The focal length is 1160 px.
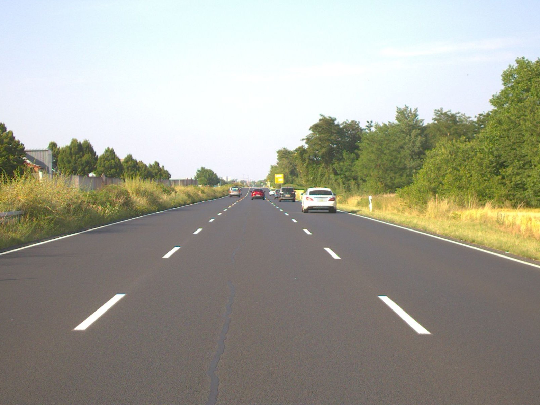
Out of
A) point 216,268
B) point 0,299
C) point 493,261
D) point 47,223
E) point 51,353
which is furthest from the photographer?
point 47,223

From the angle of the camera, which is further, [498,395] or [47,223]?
[47,223]

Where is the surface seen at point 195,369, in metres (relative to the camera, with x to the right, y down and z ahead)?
(-0.60, 1.35, 9.38)

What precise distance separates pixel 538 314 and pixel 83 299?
224 inches

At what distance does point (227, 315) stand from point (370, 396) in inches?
198

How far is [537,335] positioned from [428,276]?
24.1ft

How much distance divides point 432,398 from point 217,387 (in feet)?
5.24

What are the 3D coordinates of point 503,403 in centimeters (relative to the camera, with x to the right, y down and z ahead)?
(164, 140, 814)

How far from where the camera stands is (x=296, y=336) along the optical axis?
1144 centimetres

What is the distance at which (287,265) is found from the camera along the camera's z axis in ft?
69.0

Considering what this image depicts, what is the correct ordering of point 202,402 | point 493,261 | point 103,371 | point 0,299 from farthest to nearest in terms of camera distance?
point 493,261 → point 0,299 → point 103,371 → point 202,402

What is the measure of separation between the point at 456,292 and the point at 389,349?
6025 mm

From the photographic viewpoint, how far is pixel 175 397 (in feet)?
26.9

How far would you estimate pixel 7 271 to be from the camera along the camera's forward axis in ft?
63.6

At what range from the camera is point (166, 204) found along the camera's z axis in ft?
225

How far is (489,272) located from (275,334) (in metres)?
9.35

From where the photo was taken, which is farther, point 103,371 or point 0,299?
point 0,299

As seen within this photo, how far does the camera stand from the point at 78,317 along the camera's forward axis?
1291 centimetres

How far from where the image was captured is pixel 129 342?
35.9 feet

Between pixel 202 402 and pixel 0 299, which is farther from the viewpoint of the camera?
pixel 0 299

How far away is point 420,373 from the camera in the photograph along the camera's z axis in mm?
9350

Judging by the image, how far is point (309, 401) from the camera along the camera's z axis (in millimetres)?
7995

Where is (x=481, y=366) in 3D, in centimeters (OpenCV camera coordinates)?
(177, 136, 969)
